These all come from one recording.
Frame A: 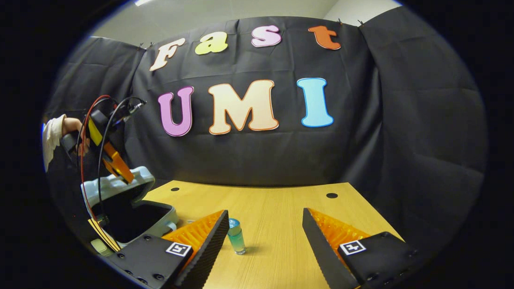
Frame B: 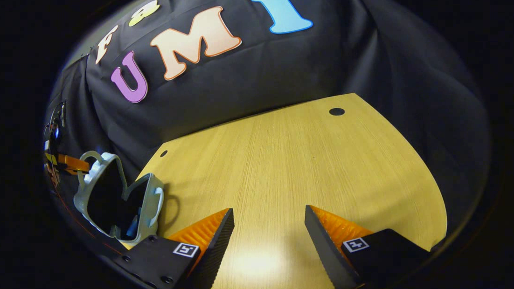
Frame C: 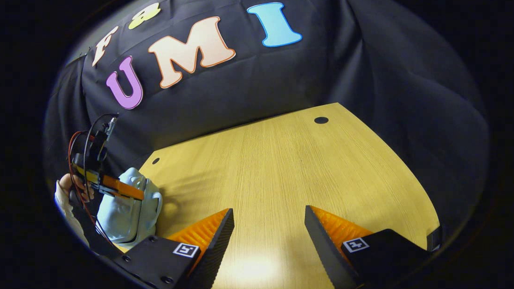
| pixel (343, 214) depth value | 24 cm |
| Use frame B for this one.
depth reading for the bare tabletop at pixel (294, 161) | 39 cm |
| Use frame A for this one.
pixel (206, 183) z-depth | 88 cm |
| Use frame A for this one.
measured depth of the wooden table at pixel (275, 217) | 52 cm |
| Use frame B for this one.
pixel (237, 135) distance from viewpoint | 60 cm |
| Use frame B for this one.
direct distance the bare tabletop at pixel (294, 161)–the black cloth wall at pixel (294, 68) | 43 cm |
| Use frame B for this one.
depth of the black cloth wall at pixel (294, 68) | 52 cm |
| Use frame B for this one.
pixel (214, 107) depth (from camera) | 66 cm |
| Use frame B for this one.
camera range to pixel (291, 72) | 54 cm |
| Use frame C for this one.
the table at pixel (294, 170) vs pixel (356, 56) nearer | the table at pixel (294, 170) |
